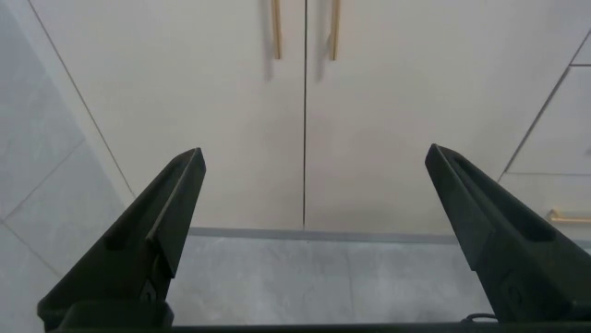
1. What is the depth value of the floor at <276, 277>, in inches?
Roughly 29.7 in.
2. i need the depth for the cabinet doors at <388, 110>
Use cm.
Roughly 49.2 cm.
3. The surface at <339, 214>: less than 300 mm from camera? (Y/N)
N.
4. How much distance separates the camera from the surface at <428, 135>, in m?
Roughly 0.520 m.
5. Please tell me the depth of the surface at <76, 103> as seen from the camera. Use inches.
Roughly 20.5 in.
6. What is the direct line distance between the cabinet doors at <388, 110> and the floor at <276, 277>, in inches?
Roughly 19.5 in.
